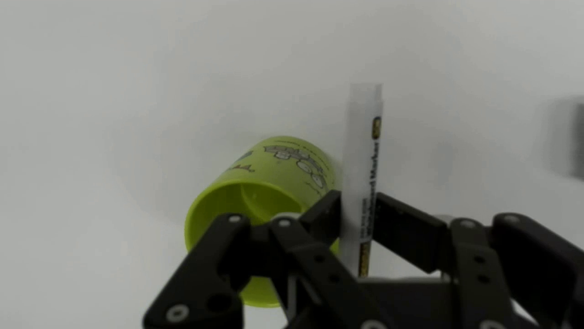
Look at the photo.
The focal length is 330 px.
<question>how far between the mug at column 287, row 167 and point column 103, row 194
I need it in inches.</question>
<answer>Roughly 8.3 in</answer>
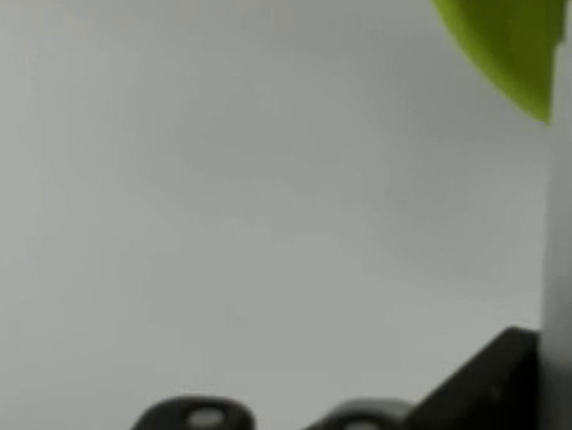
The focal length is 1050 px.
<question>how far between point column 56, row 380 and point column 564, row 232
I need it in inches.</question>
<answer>Roughly 13.7 in</answer>
